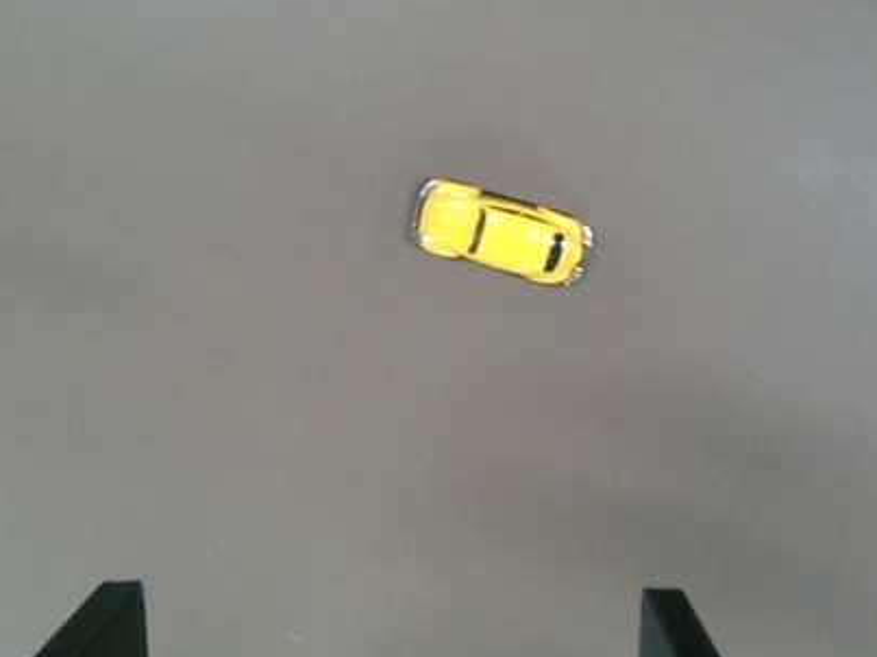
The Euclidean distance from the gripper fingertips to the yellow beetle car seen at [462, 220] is 37.4 centimeters.
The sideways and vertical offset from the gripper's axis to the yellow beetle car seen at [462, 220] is 1.8 centimeters right and 6.6 centimeters up.
